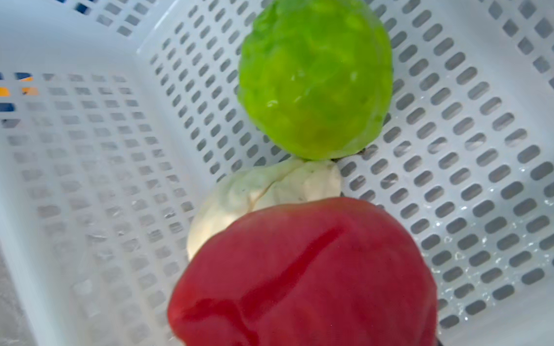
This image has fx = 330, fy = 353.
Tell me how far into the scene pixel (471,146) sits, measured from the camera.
6.4 in
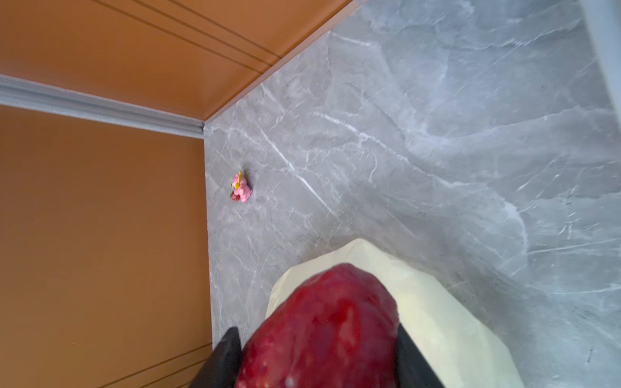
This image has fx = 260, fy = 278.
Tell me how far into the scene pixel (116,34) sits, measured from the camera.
19.2 in
